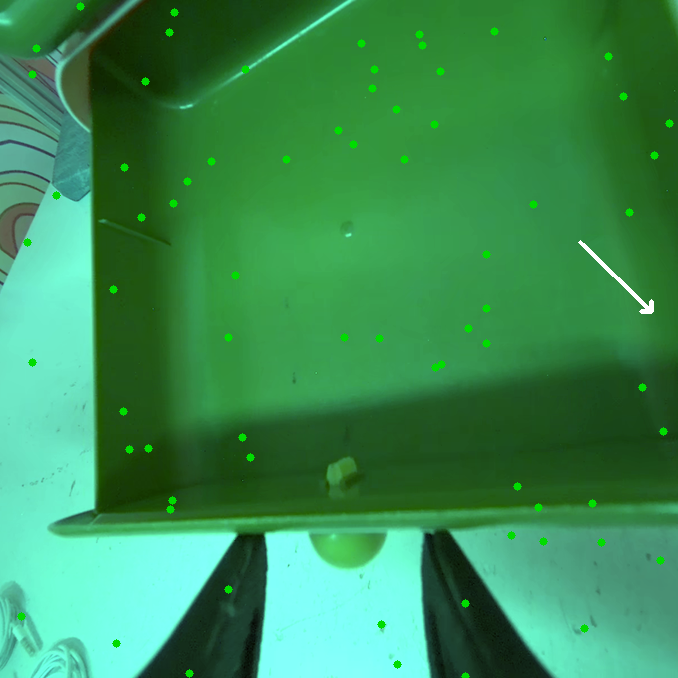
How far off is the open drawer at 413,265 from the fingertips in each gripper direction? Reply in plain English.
That's 2.1 cm right, 5.1 cm up and 6.4 cm forward.
